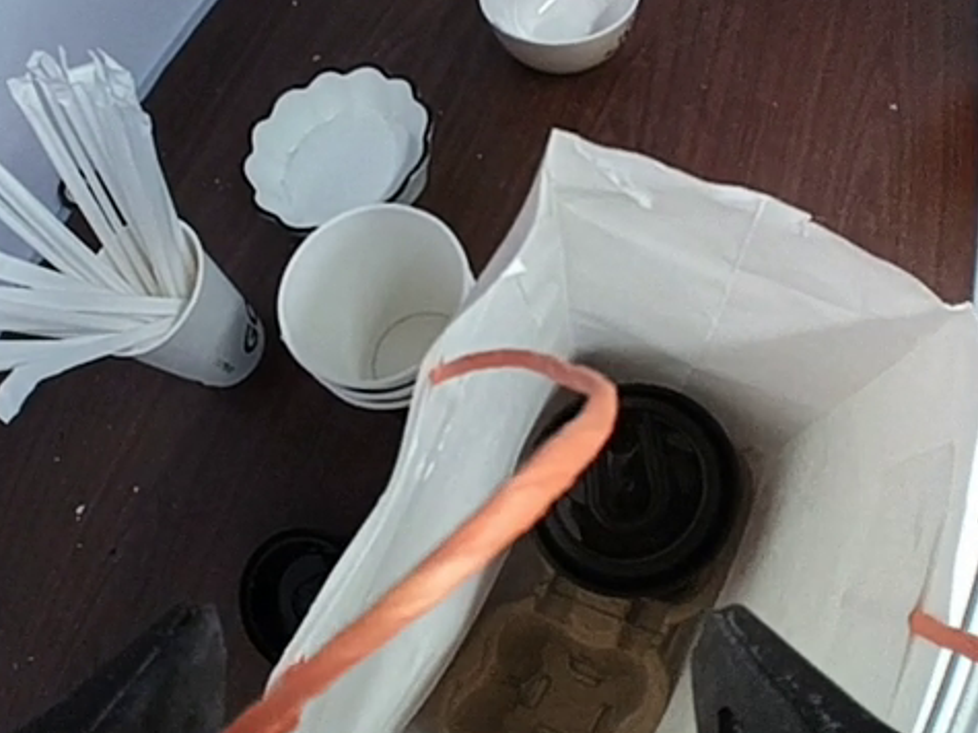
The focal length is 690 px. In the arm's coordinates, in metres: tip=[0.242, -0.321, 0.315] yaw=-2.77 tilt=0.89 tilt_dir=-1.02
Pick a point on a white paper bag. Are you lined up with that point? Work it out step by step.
White paper bag: at (643, 270)
Where the gripper would land if it went straight down: (571, 614)
Gap right in the picture ≈ 0.037 m
Gap up in the picture ≈ 0.101 m
Picture right, in the arm's axes = (cos(yaw), sin(yaw)) = (cos(-2.77), sin(-2.77)) = (-0.932, -0.363)
Picture up, in the arm's axes = (-sin(yaw), cos(yaw)) = (0.363, -0.932)
Move = gap right × picture right + gap up × picture up = 0.037 × (-0.932, -0.363) + 0.101 × (0.363, -0.932) = (0.002, -0.108) m
Goal = tip + move = (0.242, -0.321) + (0.002, -0.108) = (0.244, -0.429) m
Length of the move = √(0.002² + (-0.108)²) = 0.108 m
Lined up (within 0.02 m)? 0.108 ≥ 0.02, so no
